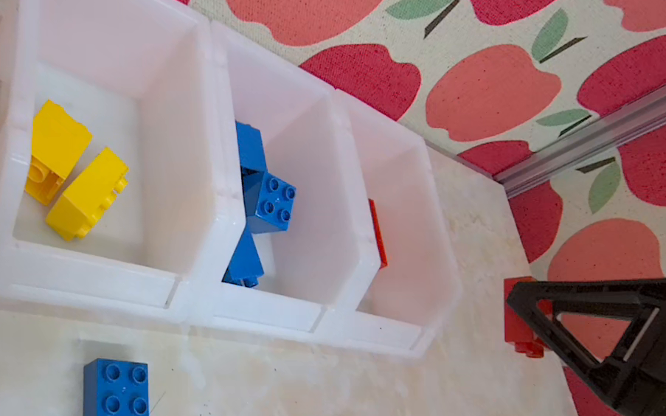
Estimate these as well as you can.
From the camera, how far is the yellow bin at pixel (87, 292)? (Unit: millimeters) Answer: ~232 millimeters.
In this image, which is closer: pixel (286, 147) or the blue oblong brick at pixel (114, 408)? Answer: The blue oblong brick at pixel (114, 408).
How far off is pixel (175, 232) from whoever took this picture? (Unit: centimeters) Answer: ~28.7 centimeters.
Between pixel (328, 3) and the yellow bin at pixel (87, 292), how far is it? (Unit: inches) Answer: ~16.1 inches.
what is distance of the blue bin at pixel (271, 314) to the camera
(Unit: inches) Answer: ~12.8 inches.
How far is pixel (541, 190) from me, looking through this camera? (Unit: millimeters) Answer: ~915 millimeters.
